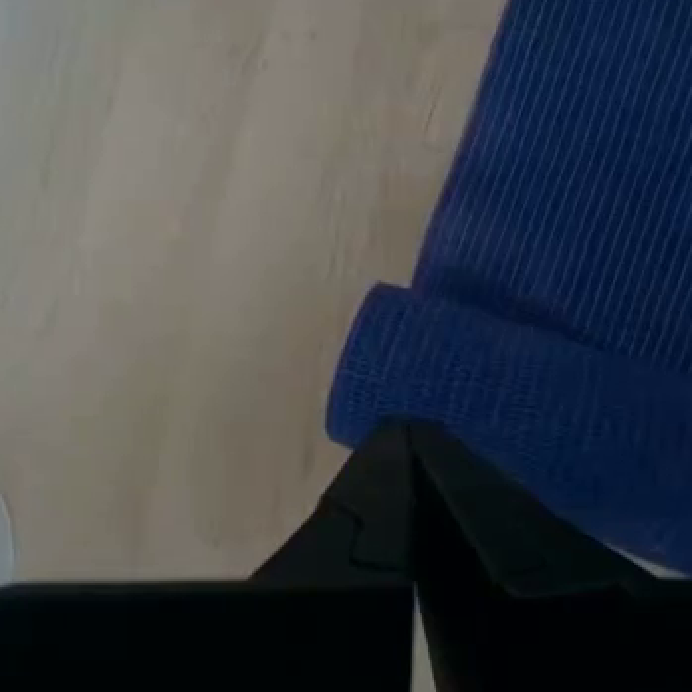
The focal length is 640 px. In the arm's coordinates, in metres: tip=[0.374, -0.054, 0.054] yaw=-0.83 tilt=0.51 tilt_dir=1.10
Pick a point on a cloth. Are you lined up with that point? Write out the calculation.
Cloth: pixel (619, 332)
Spot straight below the gripper: (434, 442)
Gap right in the image: about 0.042 m
Gap up in the image: about 0.024 m
Image right, in the arm's axes = (cos(yaw), sin(yaw)) = (cos(-0.83), sin(-0.83)) = (0.675, -0.738)
Image up, in the arm's axes = (-sin(yaw), cos(yaw)) = (0.738, 0.675)
Move = gap right * image right + gap up * image up = 0.042 * (0.675, -0.738) + 0.024 * (0.738, 0.675) = (0.046, -0.015) m
Target = tip + move = (0.374, -0.054) + (0.046, -0.015) = (0.420, -0.069) m
Length of the move = sqrt(0.046^2 + (-0.015)^2) = 0.048 m
Lined up (within 0.02 m)? 0.048 >= 0.02, so no
